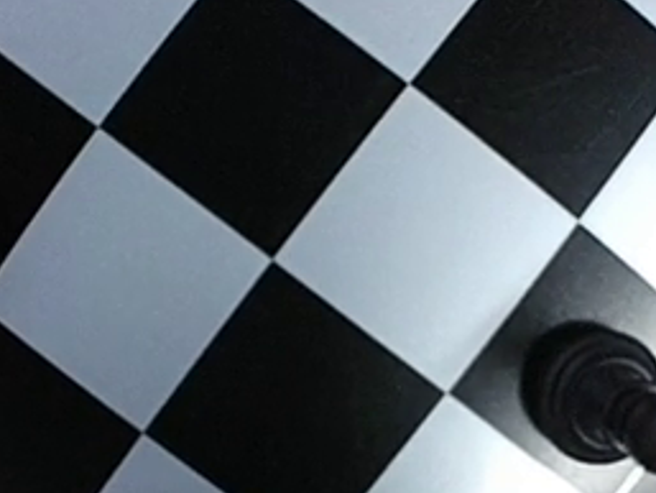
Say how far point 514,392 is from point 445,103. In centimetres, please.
4.3 cm
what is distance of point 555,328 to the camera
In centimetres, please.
12.5 cm
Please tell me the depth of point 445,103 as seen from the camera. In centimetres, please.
12.4 cm
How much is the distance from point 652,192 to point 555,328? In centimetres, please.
2.5 cm
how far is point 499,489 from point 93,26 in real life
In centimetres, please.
9.0 cm
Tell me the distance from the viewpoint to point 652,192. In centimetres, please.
12.5 cm
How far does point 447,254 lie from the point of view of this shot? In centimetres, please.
12.4 cm
